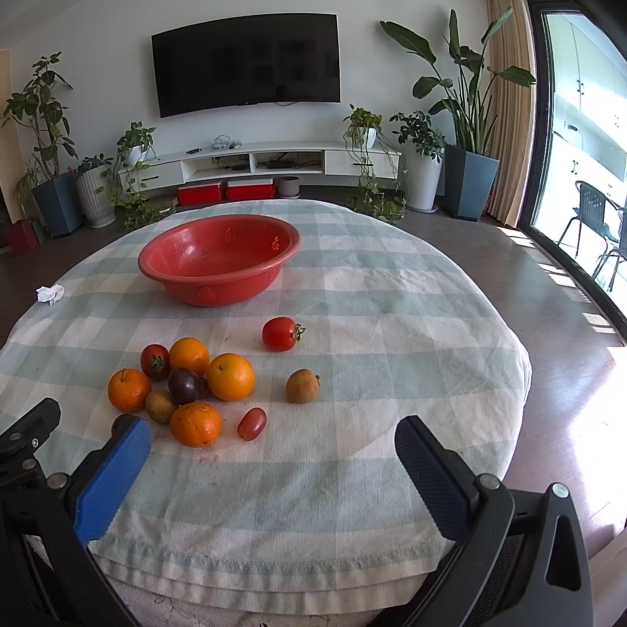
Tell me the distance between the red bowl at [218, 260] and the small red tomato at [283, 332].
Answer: 201 mm
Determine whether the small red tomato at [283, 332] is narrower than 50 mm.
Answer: yep
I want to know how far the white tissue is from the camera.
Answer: 366 mm
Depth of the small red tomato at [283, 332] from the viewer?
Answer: 266 mm
